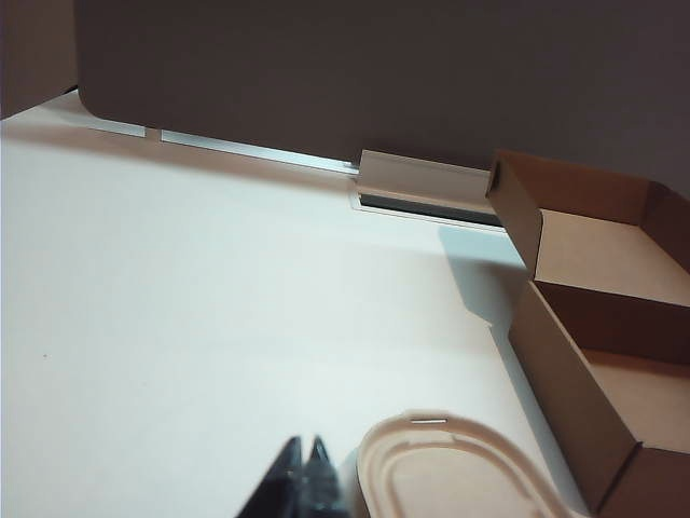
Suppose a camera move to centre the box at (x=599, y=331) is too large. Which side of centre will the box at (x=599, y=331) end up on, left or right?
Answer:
left
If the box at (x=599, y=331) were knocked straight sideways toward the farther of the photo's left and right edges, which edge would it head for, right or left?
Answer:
left
